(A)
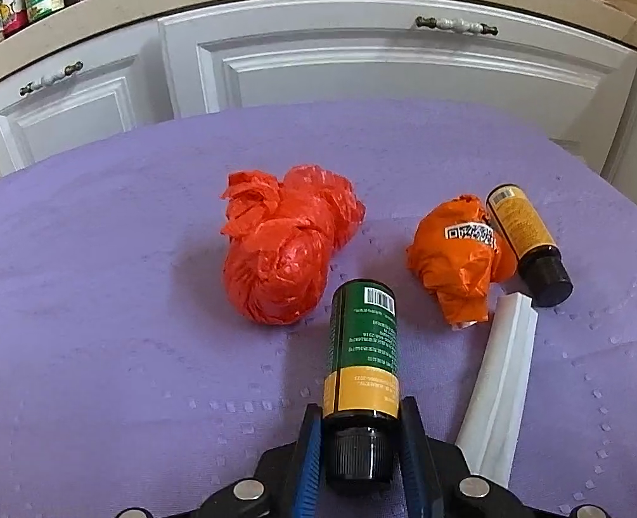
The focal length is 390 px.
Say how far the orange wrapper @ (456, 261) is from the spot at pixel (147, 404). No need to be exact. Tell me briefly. 0.13 m
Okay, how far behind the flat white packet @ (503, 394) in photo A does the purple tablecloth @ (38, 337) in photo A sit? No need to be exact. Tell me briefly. Close to 0.04 m.
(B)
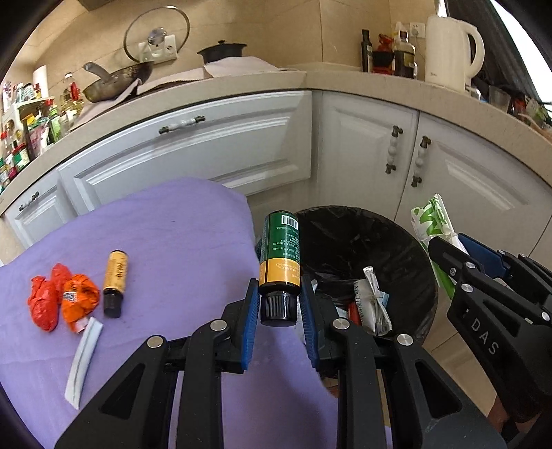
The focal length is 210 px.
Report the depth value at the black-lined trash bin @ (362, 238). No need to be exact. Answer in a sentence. The camera is 0.37 m from the black-lined trash bin @ (362, 238).
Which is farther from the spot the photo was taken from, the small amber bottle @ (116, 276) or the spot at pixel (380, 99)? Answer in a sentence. The spot at pixel (380, 99) is the farther one.
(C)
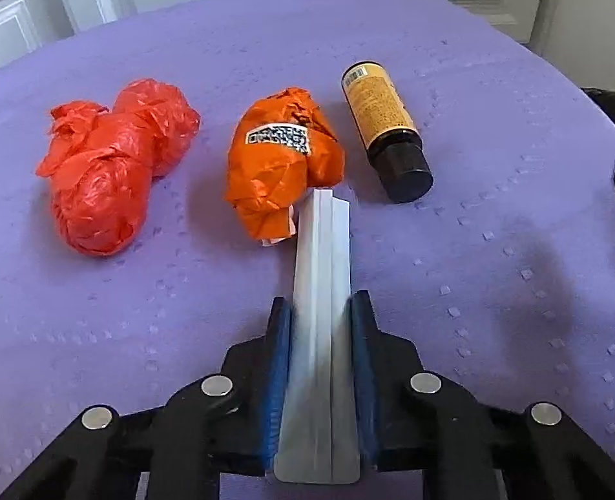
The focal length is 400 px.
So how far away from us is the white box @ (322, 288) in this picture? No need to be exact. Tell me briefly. Approximately 0.12 m.
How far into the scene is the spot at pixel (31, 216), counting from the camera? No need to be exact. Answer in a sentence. It's about 0.16 m away.
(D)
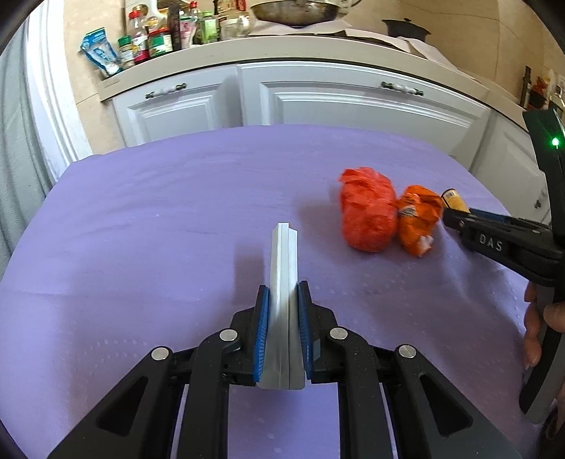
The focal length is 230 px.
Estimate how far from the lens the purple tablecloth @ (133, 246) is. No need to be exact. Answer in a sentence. That's 0.17 m.
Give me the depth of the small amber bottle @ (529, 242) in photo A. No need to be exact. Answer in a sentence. The camera is 0.16 m from the small amber bottle @ (529, 242) in photo A.
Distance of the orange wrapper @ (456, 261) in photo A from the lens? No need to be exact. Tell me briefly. 0.13 m from the camera.
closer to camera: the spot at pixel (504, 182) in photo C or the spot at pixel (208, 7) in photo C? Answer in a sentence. The spot at pixel (504, 182) in photo C sits closer.
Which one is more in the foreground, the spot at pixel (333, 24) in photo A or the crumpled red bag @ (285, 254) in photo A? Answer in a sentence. That's the crumpled red bag @ (285, 254) in photo A.
